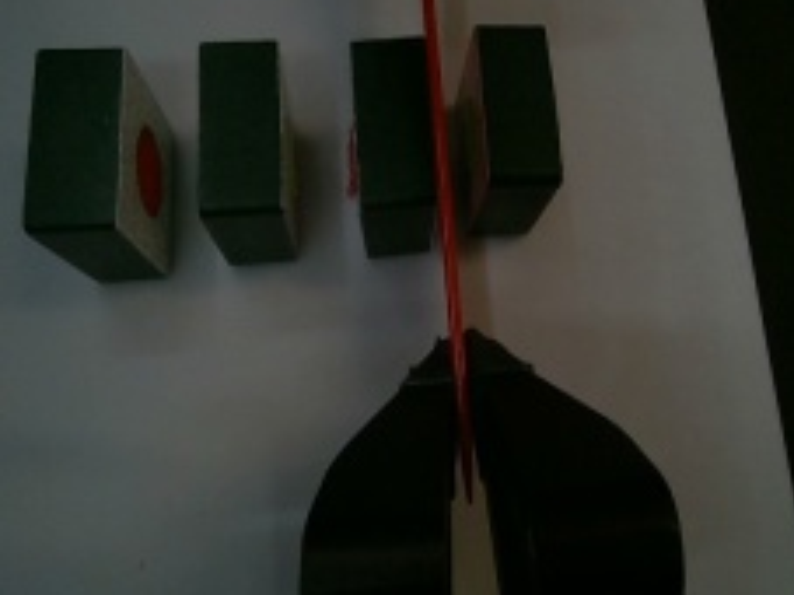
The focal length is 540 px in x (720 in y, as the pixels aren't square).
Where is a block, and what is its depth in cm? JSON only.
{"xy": [99, 148], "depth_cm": 11.5}
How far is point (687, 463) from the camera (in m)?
0.151
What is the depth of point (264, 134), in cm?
12.1
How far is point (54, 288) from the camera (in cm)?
14.5
